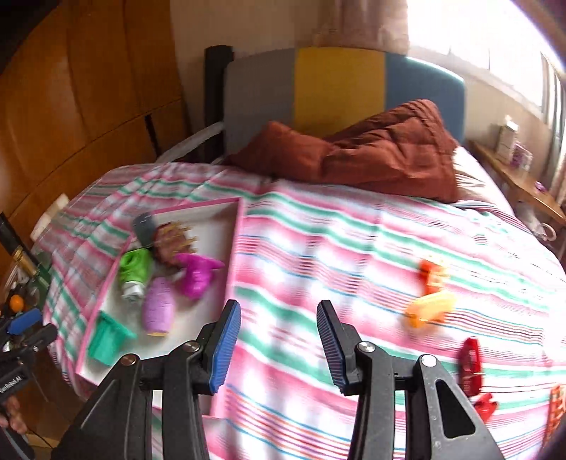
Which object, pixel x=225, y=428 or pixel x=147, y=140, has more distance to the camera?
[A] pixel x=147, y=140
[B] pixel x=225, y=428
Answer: [A]
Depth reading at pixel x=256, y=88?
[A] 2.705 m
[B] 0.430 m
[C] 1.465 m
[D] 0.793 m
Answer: [D]
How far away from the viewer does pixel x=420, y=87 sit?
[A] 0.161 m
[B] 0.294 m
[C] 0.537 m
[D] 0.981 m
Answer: [C]
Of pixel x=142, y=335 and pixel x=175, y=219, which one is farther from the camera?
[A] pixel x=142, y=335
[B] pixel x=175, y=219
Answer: [B]
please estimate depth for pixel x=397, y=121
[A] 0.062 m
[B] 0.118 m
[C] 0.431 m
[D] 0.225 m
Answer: [C]
